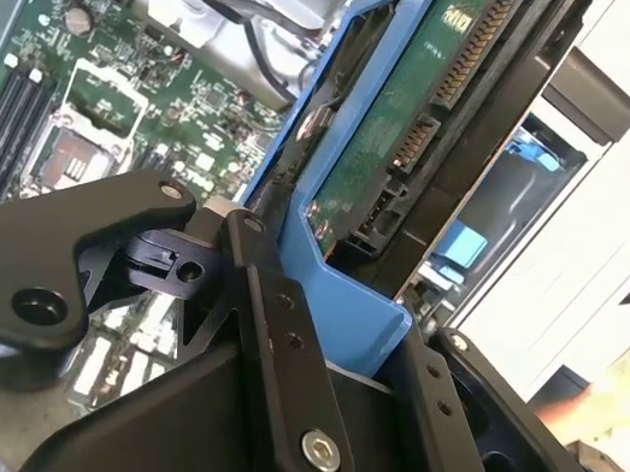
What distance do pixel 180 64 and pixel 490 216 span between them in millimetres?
299

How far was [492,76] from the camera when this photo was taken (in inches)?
4.58

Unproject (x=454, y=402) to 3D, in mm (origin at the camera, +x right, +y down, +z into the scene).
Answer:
(28, 33, 96)

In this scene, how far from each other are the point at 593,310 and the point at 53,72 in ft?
2.23

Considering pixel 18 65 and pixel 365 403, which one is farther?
pixel 18 65

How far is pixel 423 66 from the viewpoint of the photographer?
0.408 feet

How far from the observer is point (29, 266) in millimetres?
70

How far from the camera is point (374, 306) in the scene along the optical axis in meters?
0.11

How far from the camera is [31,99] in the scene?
0.41 m

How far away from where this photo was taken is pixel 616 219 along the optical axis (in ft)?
1.92

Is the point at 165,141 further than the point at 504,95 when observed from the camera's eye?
Yes

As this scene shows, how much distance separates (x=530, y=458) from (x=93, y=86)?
1.430 feet

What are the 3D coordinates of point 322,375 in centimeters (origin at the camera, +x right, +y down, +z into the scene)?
(0.1, 2.3, 8.0)

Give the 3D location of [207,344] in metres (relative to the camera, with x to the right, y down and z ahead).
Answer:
(-0.022, 0.023, 0.098)

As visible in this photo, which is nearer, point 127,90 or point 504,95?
point 504,95

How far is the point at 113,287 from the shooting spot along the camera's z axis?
101 millimetres

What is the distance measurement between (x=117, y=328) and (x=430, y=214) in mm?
456

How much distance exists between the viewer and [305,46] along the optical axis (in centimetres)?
44.7

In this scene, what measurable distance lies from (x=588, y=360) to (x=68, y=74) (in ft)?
2.84

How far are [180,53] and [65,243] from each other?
384 millimetres

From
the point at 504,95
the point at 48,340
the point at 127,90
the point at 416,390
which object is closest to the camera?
the point at 48,340

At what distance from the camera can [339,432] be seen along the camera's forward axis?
0.07 meters

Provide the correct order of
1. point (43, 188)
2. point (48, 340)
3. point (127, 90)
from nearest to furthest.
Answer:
1. point (48, 340)
2. point (127, 90)
3. point (43, 188)
